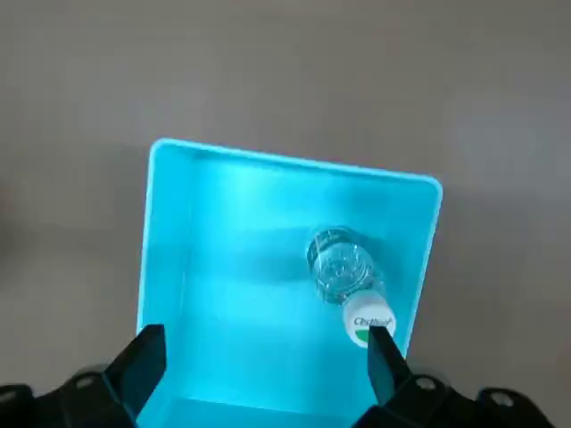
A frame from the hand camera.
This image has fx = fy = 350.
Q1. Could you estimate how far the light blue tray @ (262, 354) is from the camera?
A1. Approximately 41.4 cm.

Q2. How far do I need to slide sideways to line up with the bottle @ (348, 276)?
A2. 5.8 cm to the right.

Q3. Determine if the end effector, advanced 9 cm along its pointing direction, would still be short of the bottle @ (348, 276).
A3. Yes.

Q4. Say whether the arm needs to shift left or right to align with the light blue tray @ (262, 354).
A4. Left.

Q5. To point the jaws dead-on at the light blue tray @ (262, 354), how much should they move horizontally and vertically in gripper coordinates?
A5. 2.5 cm to the left, 14.4 cm down.

